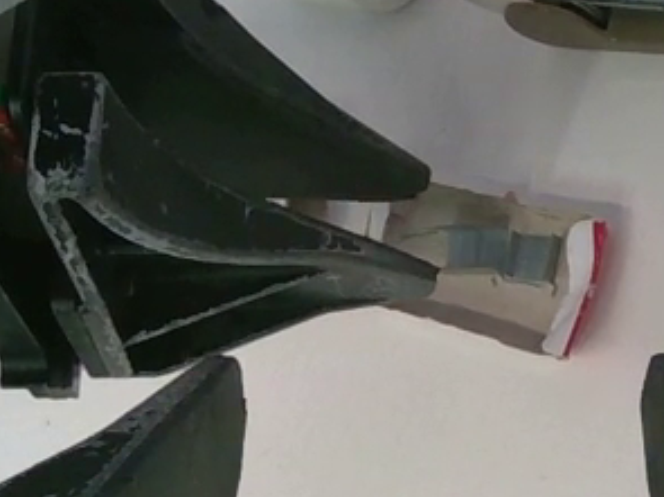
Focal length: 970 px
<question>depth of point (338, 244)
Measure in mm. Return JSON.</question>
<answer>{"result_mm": 220}</answer>
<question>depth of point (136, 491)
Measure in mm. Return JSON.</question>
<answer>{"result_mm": 99}</answer>
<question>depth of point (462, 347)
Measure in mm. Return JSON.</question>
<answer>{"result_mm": 268}</answer>
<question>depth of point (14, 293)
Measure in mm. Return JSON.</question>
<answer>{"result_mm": 189}</answer>
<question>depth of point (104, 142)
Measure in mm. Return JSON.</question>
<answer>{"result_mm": 162}</answer>
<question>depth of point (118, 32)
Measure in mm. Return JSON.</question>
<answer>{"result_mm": 195}</answer>
